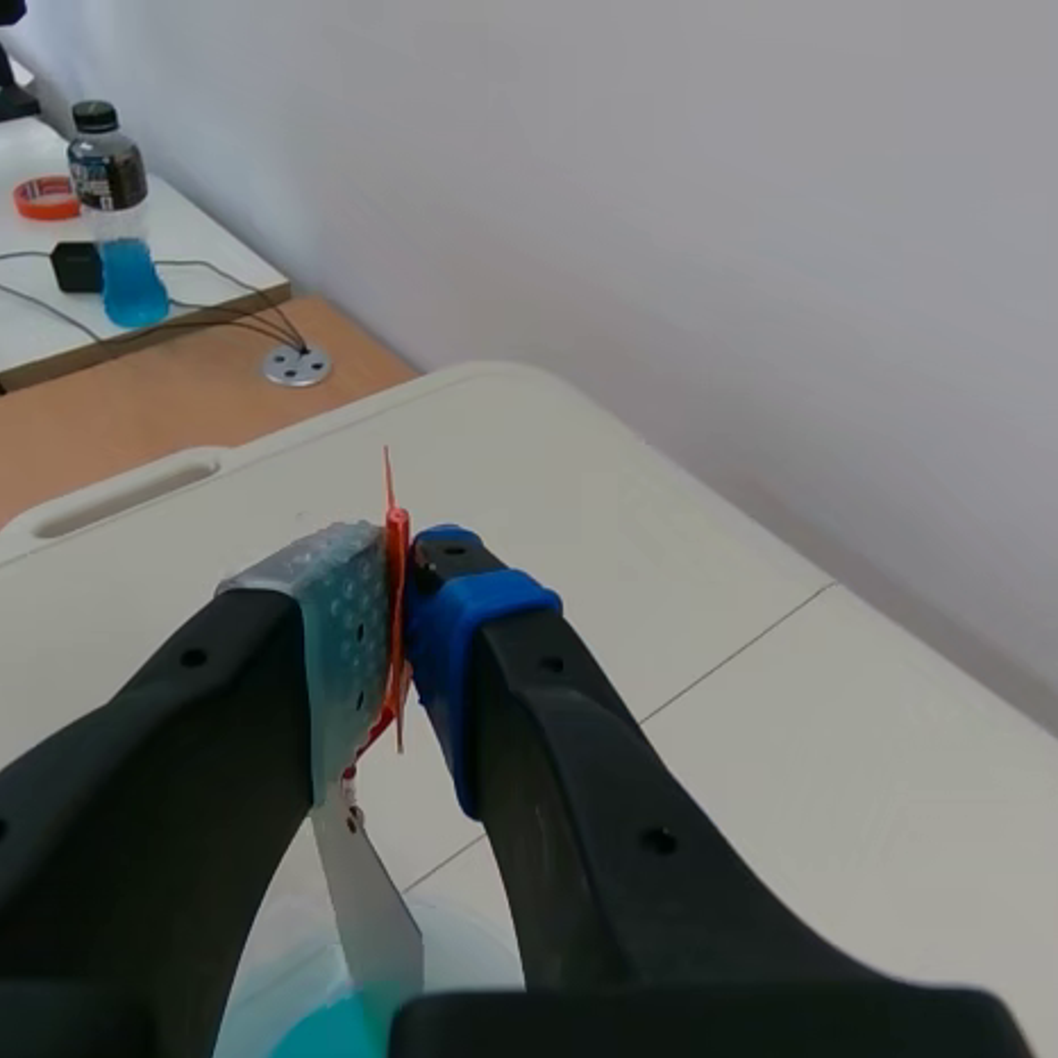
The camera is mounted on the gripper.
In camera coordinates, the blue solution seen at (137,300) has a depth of 960 millimetres.
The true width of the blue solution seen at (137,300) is 60 millimetres.
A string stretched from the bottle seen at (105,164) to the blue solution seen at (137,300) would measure 155 millimetres.
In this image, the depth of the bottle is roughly 841 millimetres.
